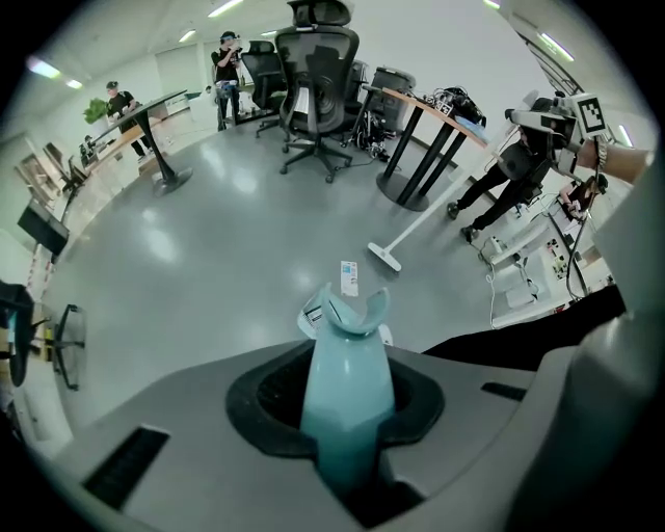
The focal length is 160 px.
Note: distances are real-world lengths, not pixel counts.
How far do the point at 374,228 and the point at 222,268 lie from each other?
1010 mm

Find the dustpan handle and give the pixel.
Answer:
(348, 400)

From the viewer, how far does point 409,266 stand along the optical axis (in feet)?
3.297

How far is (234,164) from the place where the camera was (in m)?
1.168

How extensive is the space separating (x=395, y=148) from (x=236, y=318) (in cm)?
273.0

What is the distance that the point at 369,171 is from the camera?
1.448 metres

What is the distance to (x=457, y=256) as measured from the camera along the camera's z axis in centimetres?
116.8

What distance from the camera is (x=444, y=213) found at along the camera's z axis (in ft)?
4.641

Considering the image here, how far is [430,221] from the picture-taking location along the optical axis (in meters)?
1.286

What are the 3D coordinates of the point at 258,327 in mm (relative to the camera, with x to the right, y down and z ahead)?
(-359, 294, 681)

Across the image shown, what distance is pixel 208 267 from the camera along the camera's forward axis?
749 millimetres

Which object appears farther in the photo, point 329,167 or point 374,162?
point 374,162

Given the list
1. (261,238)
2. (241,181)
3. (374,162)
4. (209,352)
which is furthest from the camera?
(374,162)

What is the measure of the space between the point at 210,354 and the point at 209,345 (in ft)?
0.148

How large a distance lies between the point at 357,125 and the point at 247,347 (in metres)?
1.599

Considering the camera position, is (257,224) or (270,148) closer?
(257,224)

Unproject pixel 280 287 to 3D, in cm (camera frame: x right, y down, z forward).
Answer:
(-27.6, 10.8, 78.8)

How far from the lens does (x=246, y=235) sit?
2.881ft
